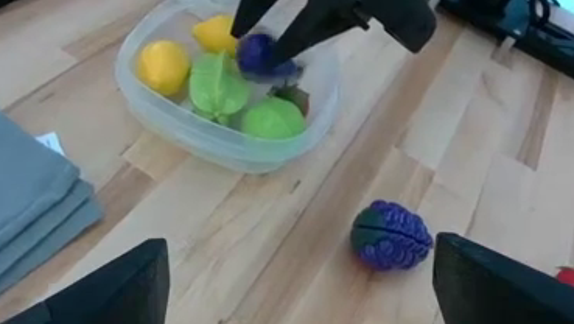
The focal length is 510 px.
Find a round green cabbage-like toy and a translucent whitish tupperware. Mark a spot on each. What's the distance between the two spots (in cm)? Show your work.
Round green cabbage-like toy: at (273, 120), depth ~ 37.9 cm
Translucent whitish tupperware: at (249, 154), depth ~ 36.1 cm
Gap across the image ~ 3.1 cm
Depth gap = 37.9 - 36.1 = 1.8 cm
Total distance = sqrt(gap across the image**2 + depth gap**2) = sqrt(3.1**2 + 1.8**2) = 3.6 cm
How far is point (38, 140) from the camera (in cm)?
35.6
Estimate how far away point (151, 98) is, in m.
0.37
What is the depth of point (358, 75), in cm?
52.1
